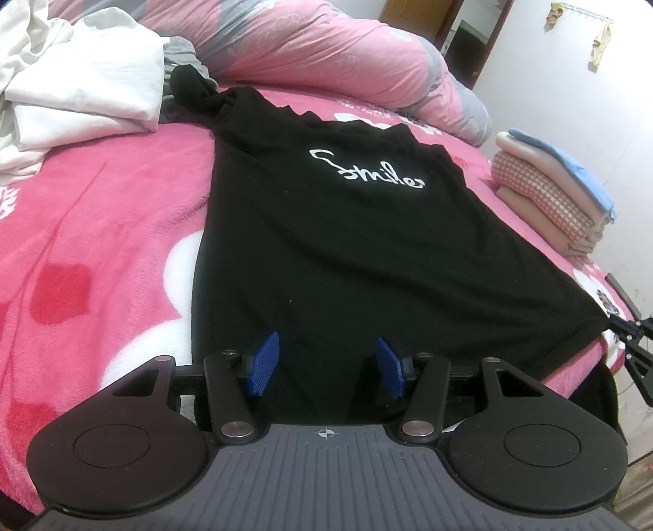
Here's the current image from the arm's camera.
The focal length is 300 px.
Q: Depth reading at the black T-shirt near [335, 228]?
(a) 242 mm
(b) 378 mm
(c) 590 mm
A: (a)
Q: How far away does the spot at [293, 331] sit from the point where this was shot?
(a) 246 mm
(b) 66 mm
(c) 158 mm
(d) 102 mm
A: (c)
Q: In the actual world, the rolled pink duvet near [326, 53] is how far from the black T-shirt near [335, 228]?
(a) 2496 mm
(b) 248 mm
(c) 535 mm
(d) 1156 mm
A: (c)
